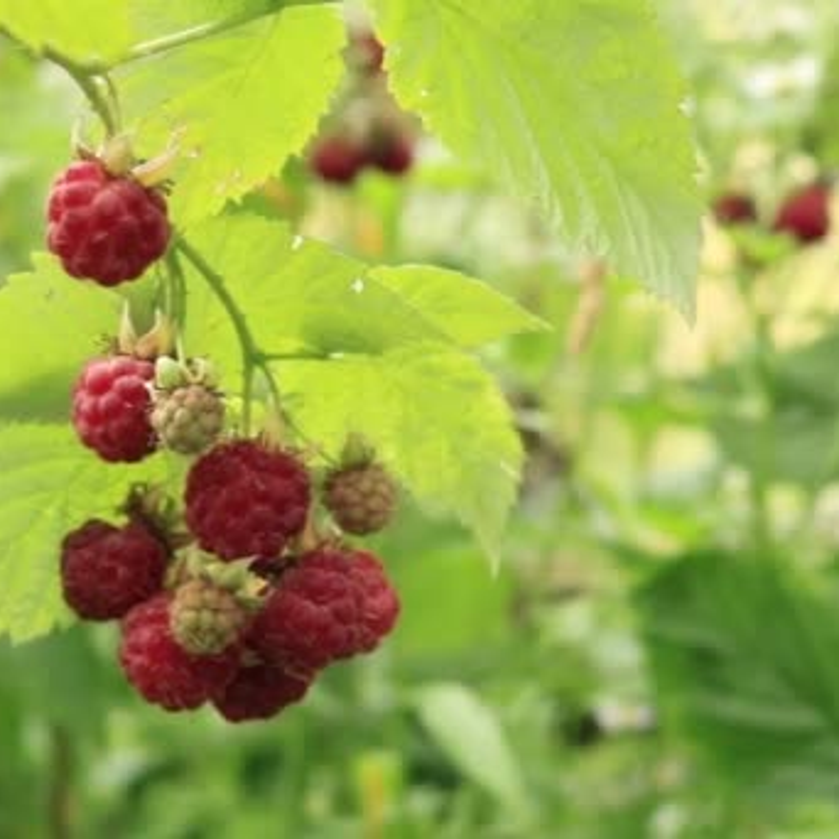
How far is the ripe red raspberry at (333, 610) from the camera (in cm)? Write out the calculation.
Opposite edges: (255, 615), (398, 615)
Real size ≈ 2.1 cm
Size in pixels = 398 − 255 = 143 px
Focal length ≈ 3310 px
Distance from the camera = focal length × real size ÷ size in pixels = 3310 × 2.1 ÷ 143 = 48.6 cm
